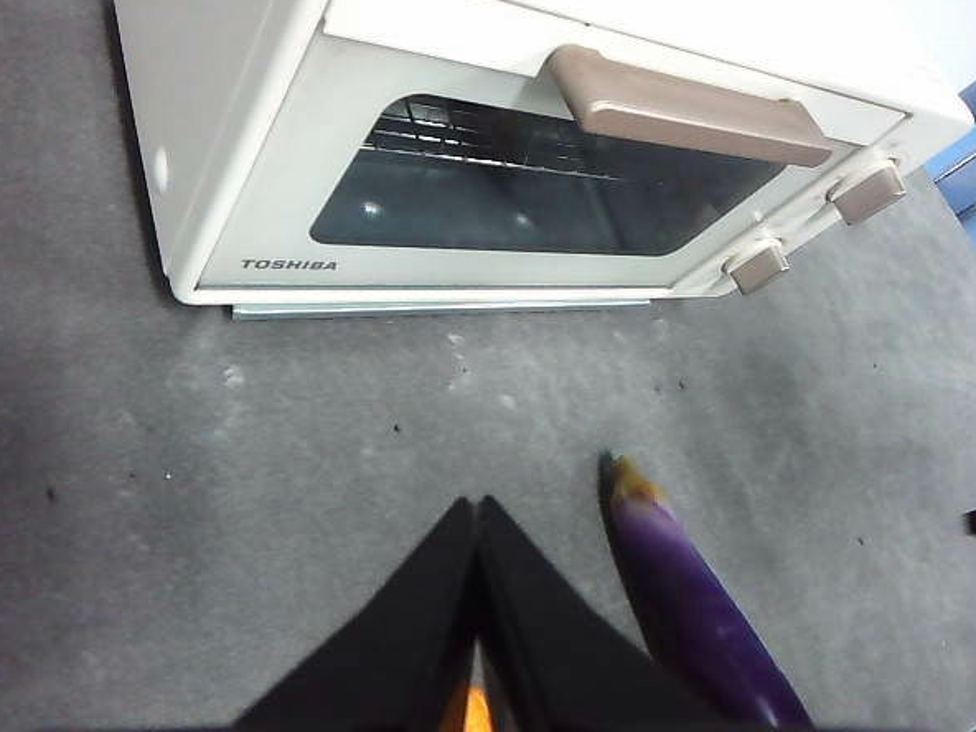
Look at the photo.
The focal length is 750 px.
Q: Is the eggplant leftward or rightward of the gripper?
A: right
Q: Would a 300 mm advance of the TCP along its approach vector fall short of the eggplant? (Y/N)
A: N
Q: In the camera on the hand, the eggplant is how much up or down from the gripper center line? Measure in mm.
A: 187 down
